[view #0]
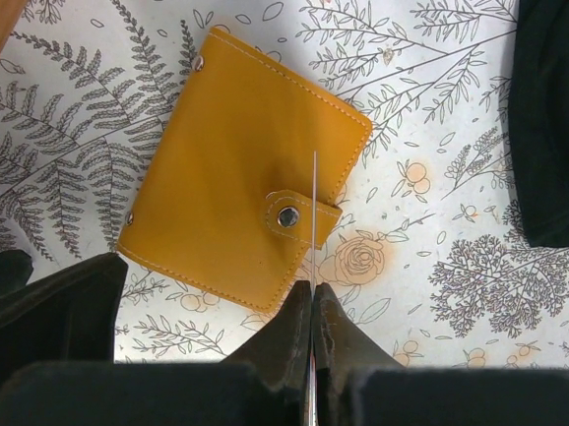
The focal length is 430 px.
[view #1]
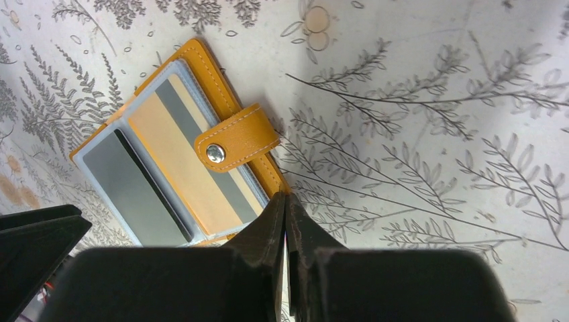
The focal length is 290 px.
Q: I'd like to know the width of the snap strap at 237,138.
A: About 0.8 in
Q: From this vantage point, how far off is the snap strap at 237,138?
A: About 5.1 in
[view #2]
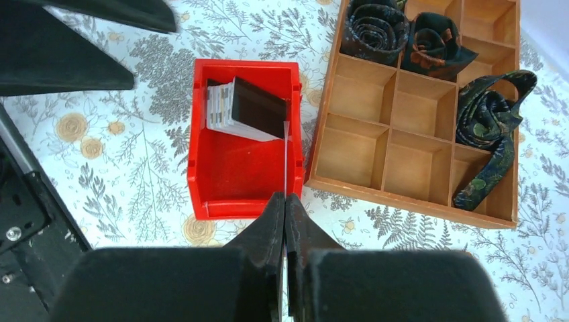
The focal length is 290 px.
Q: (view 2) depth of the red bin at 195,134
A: About 12.1 in
